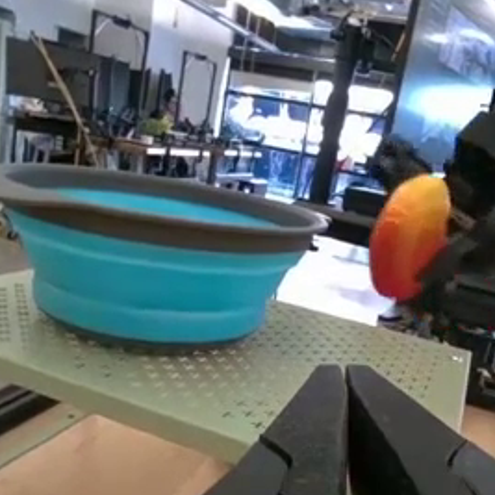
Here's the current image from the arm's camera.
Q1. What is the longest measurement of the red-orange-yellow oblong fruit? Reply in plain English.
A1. A ruler laid along the red-orange-yellow oblong fruit would read about 108mm.

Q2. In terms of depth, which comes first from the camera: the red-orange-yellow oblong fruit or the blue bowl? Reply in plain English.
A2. Of the red-orange-yellow oblong fruit and the blue bowl, the camera is closer to the blue bowl.

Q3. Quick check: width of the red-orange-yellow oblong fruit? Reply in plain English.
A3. The red-orange-yellow oblong fruit is roughly 55mm across.

